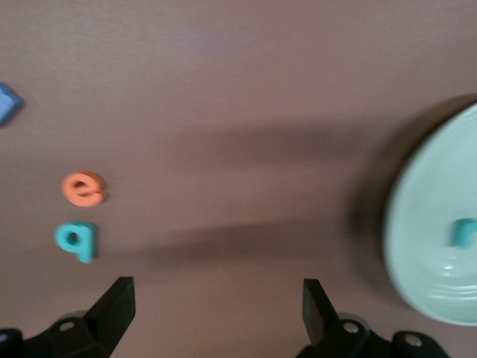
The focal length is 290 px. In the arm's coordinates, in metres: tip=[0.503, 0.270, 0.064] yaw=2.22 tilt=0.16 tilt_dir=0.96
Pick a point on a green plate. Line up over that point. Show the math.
Green plate: pixel (436, 224)
Where the gripper would land: (221, 230)
Offset right in the picture ≈ 0.178 m
Offset up in the picture ≈ 0.002 m
Picture right, in the arm's axes = (cos(yaw), sin(yaw)) = (cos(2.22), sin(2.22)) = (-0.605, 0.797)
Picture up, in the arm's axes = (-sin(yaw), cos(yaw)) = (-0.797, -0.605)
Move = offset right × picture right + offset up × picture up = 0.178 × (-0.605, 0.797) + 0.002 × (-0.797, -0.605) = (-0.109, 0.141) m
Goal = tip + move = (0.503, 0.270) + (-0.109, 0.141) = (0.394, 0.411) m
Length of the move = √((-0.109)² + 0.141²) = 0.178 m
Already lined up (within 0.02 m)? 0.178 ≥ 0.02, so no
